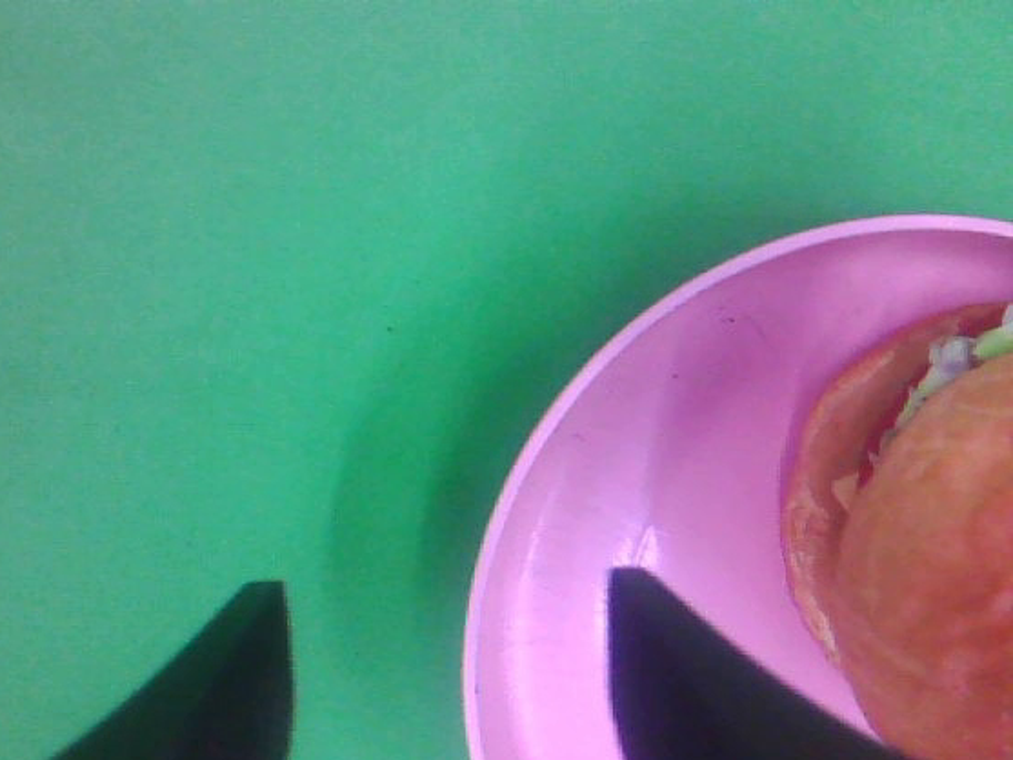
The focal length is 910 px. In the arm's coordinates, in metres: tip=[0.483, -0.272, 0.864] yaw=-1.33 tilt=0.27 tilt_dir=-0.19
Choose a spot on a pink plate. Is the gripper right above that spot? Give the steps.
Pink plate: at (655, 462)
Spot straight below the gripper: (369, 470)
Error right in the picture ≈ 0.071 m
Error up in the picture ≈ 0.004 m
Picture right, in the arm's axes = (cos(yaw), sin(yaw)) = (cos(-1.33), sin(-1.33)) = (0.238, -0.971)
Picture up, in the arm's axes = (-sin(yaw), cos(yaw)) = (0.971, 0.238)
Move = error right × picture right + error up × picture up = 0.071 × (0.238, -0.971) + 0.004 × (0.971, 0.238) = (0.021, -0.068) m
New position = tip + move = (0.483, -0.272) + (0.021, -0.068) = (0.504, -0.340) m
Distance to move = √(0.021² + (-0.068)²) = 0.071 m
Lined up (within 0.02 m)? 0.071 ≥ 0.02, so no
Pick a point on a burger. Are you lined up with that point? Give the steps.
Burger: at (897, 510)
Spot straight below the gripper: (369, 470)
Error right in the picture ≈ 0.096 m
Error up in the picture ≈ 0.005 m, ignoring height (the point only appears below the landing spot because of the viewpoint)
Picture right, in the arm's axes = (cos(yaw), sin(yaw)) = (cos(-1.33), sin(-1.33)) = (0.238, -0.971)
Picture up, in the arm's axes = (-sin(yaw), cos(yaw)) = (0.971, 0.238)
Move = error right × picture right + error up × picture up = 0.096 × (0.238, -0.971) + 0.005 × (0.971, 0.238) = (0.028, -0.092) m
New position = tip + move = (0.483, -0.272) + (0.028, -0.092) = (0.511, -0.364) m
Distance to move = √(0.028² + (-0.092)²) = 0.096 m
Lined up (within 0.02 m)? 0.096 ≥ 0.02, so no
